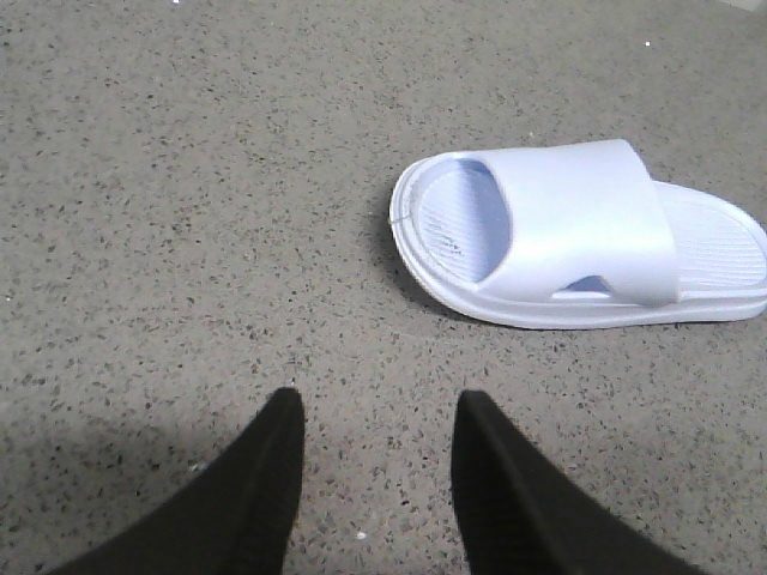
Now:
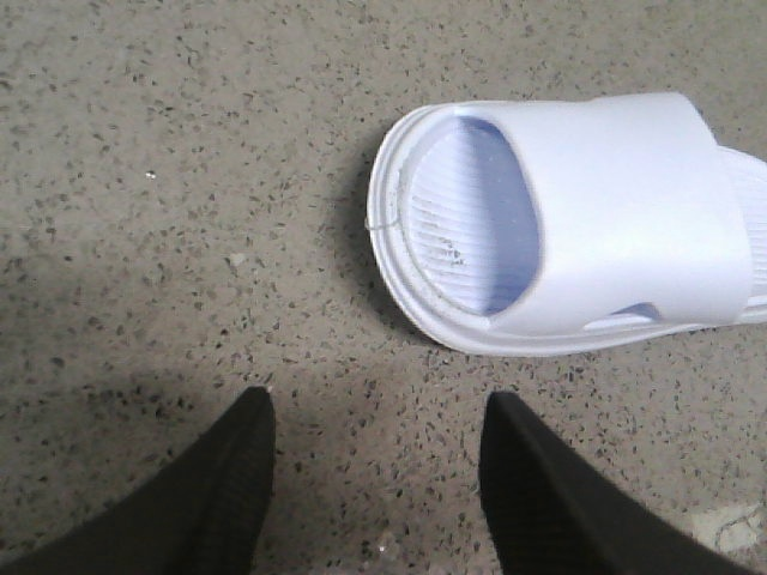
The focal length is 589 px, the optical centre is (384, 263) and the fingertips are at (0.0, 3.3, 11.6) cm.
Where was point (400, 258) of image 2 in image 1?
[411, 237]
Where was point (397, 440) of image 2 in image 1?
[415, 374]
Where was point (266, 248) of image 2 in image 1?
[322, 244]
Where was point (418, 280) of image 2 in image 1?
[424, 253]
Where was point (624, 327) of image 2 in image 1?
[588, 301]
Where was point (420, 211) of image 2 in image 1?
[428, 216]
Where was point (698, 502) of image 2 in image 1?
[673, 454]
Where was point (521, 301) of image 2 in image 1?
[497, 269]
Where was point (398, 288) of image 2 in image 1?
[410, 260]
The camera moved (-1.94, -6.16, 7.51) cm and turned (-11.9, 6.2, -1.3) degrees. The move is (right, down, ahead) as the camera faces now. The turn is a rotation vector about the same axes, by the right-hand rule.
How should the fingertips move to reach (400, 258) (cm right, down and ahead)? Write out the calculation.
Same point in image 1: (411, 237)
Lens distortion: small
With the camera's turn undone = (411, 237) rotated by (11.9, -6.2, 1.3) degrees = (349, 111)
Shift in y = 111 - 258 = -147 px
Pixels from centre = 111 - 263 = -152 px
Depth = (focal length × move down - pixels from centre × move ahead) / shift = (589 × (-6.16) - (-152) × 7.51) / (-147) = (-3628.24 - (-1141.52)) / (-147) = -2486.72 / (-147) = 16.9 cm
Right of the camera = (x - centre x) × depth / focal length = (400 - 384) × 16.9 / 589 = 0.5 cm
Down from the camera = (y - centre y) × depth / focal length = (258 - 263) × 16.9 / 589 = -0.1 cm
Offset = (right, down, depth) - fingertips = (0.5, -0.1, 16.9) - (0.0, 3.3, 11.6) = (0.5, -3.4, 5.3) cm
Is that point where the fingertips would close? no
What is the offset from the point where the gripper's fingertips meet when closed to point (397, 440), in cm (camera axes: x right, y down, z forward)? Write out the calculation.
Same point in image 1: (415, 374)
Lens distortion: small
With the camera's turn undone = (415, 374) rotated by (11.9, -6.2, 1.3) degrees = (350, 250)
Shift in y = 250 - 440 = -190 px
Pixels from centre = 250 - 263 = -13 px
Depth = (focal length × move down - pixels from centre × move ahead) / shift = (589 × (-6.16) - (-13) × 7.51) / (-190) = (-3628.24 - (-97.63)) / (-190) = -3530.61 / (-190) = 18.6 cm
Right of the camera = (x - centre x) × depth / focal length = (397 - 384) × 18.6 / 589 = 0.4 cm
Down from the camera = (y - centre y) × depth / focal length = (440 - 263) × 18.6 / 589 = 5.6 cm
Offset = (right, down, depth) - fingertips = (0.4, 5.6, 18.6) - (0.0, 3.3, 11.6) = (0.4, 2.3, 7.0) cm
Is that point where the fingertips would close? no
